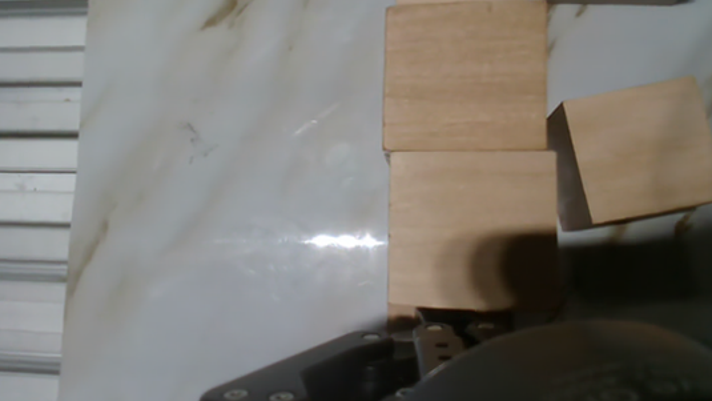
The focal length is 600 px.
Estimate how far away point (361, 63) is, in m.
0.294
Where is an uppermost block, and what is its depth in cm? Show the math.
Position in the image: (465, 73)
Edges: (385, 75), (546, 75)
Apparent size = 546 - 385 = 161 px
Physical size: about 4.9 cm
Depth = focal length * physical size / apparent size = 600 * 4.9 / 161 = 18.3 cm
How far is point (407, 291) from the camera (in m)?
0.184
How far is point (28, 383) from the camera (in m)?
0.297
